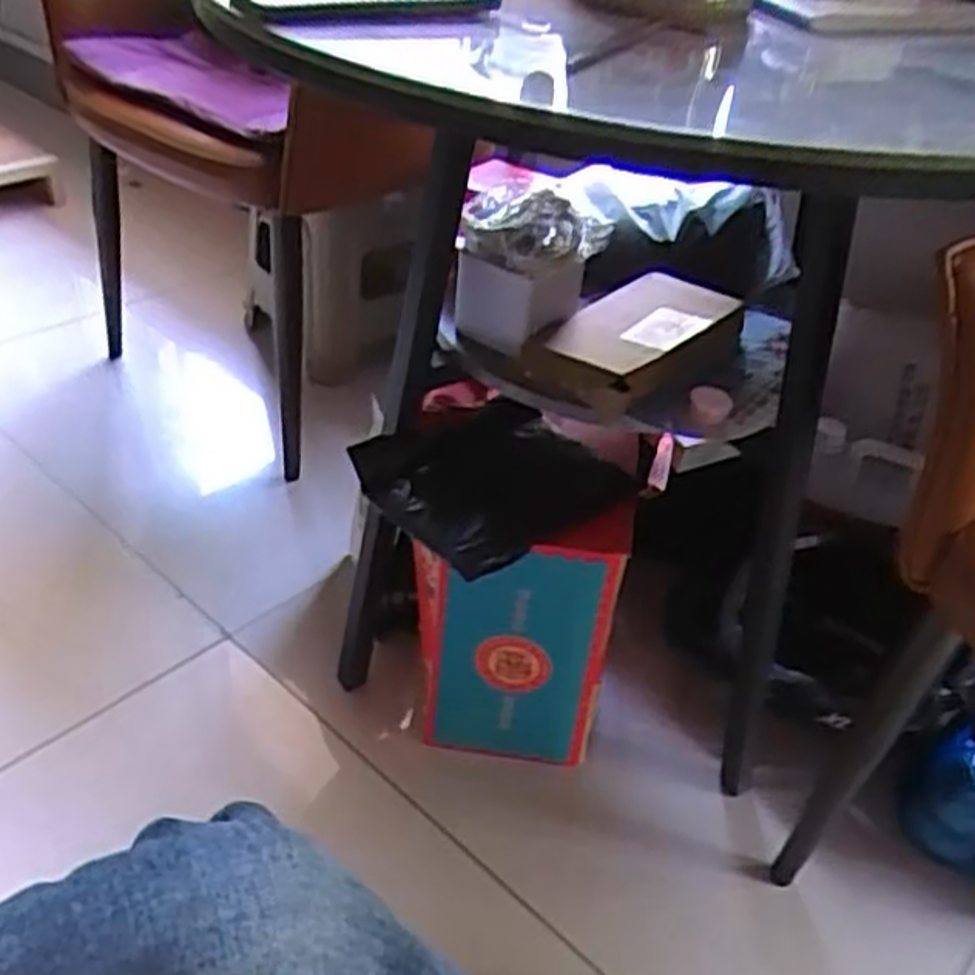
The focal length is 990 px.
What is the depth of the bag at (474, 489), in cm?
90.2
